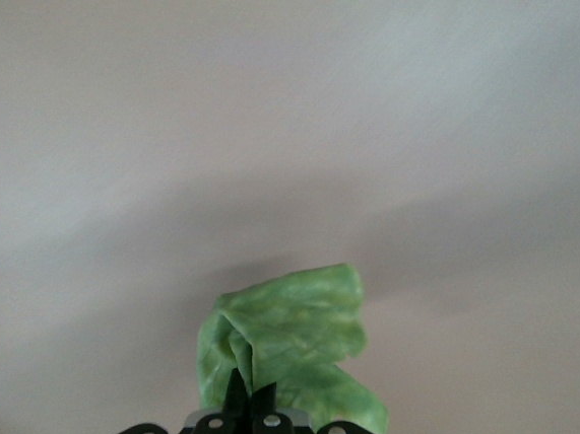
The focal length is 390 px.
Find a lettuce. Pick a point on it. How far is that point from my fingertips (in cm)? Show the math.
Where the fingertips would meet: pixel (253, 387), depth ~ 16.4 cm
Lettuce: pixel (282, 330), depth ~ 16.2 cm
Ahead = object depth - fingertip depth = 16.2 - 16.4 = -0.2 cm
Right of the fingertips ~ 1.2 cm
Down from the fingertips ~ -2.5 cm
Distance = sqrt(ahead**2 + right**2 + down**2) = sqrt((-0.2)**2 + 1.2**2 + (-2.5)**2) = 2.8 cm
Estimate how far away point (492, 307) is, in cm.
26.5
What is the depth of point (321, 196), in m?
0.256
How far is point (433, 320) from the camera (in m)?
0.272
